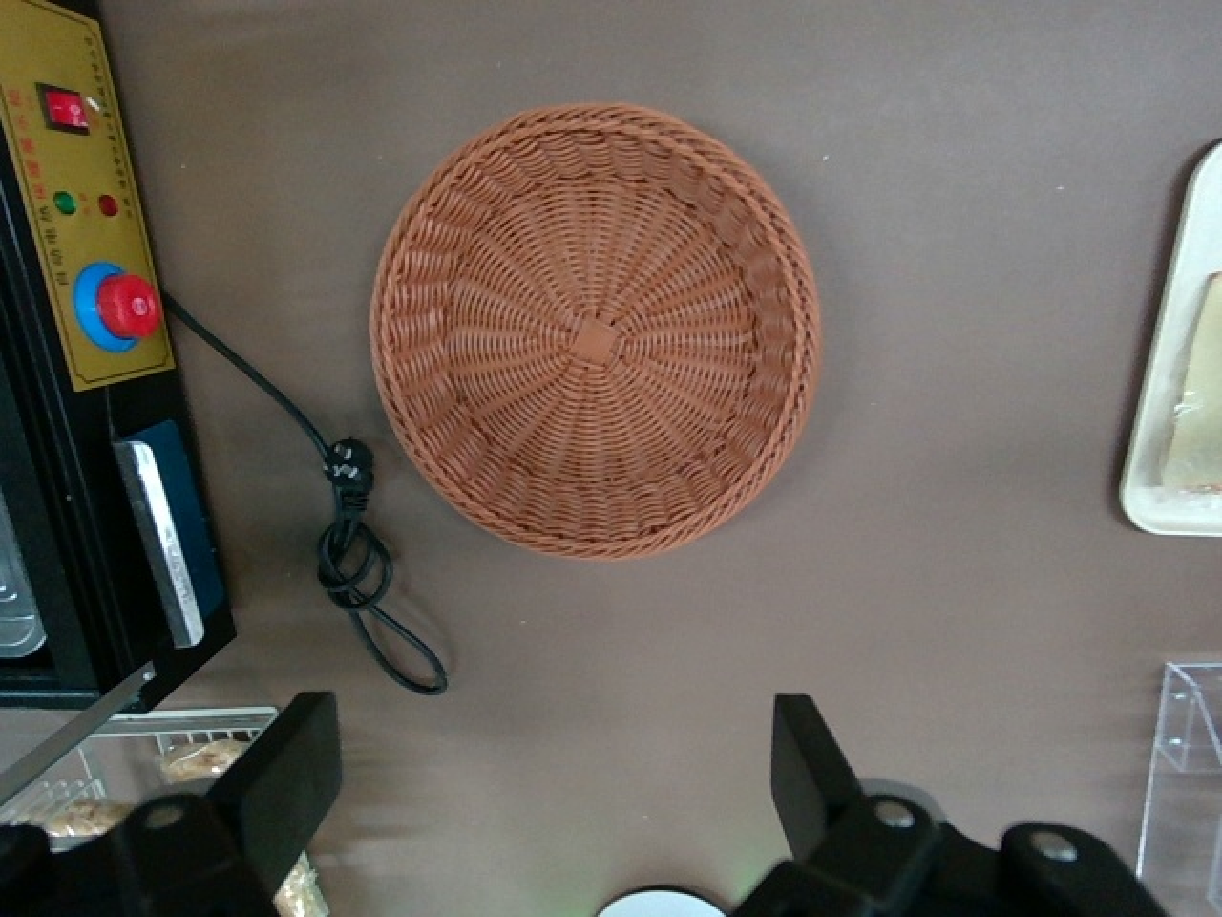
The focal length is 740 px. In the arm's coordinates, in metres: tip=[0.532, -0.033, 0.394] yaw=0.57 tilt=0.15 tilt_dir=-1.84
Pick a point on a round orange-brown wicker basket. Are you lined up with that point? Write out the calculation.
Round orange-brown wicker basket: pixel (596, 319)
Spot straight below the gripper: (654, 402)
Offset right in the picture ~ -0.040 m
Offset up in the picture ~ 0.058 m
Picture right, in the arm's axes = (cos(yaw), sin(yaw)) = (cos(0.57), sin(0.57)) = (0.842, 0.540)
Picture up, in the arm's axes = (-sin(yaw), cos(yaw)) = (-0.540, 0.842)
Move = offset right * picture right + offset up * picture up = -0.040 * (0.842, 0.540) + 0.058 * (-0.540, 0.842) = (-0.065, 0.027) m
Target = tip + move = (0.532, -0.033) + (-0.065, 0.027) = (0.467, -0.006) m
Length of the move = sqrt((-0.065)**2 + 0.027**2) = 0.070 m
Lined up (within 0.02 m)? 0.070 >= 0.02, so no
